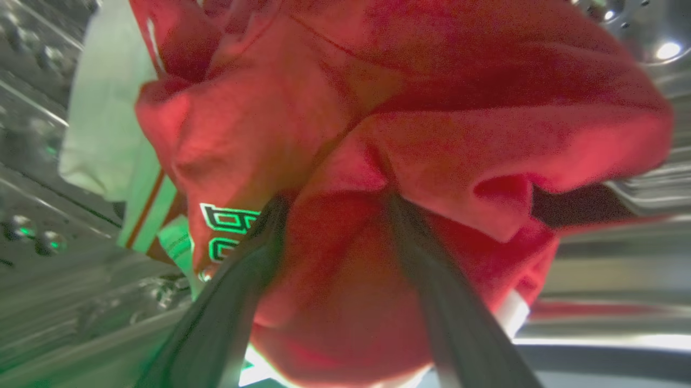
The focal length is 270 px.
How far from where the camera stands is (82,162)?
0.15m

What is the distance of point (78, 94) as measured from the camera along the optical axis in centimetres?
15.0

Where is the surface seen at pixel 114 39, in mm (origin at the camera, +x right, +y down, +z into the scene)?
(-137, -88, 152)

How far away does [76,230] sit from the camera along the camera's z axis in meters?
0.15

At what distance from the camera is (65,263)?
0.15 m

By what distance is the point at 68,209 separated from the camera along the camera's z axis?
0.492 ft

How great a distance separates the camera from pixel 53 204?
14.5 centimetres

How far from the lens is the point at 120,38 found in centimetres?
15.2

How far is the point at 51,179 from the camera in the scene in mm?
145

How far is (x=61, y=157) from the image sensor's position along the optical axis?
14.7 cm
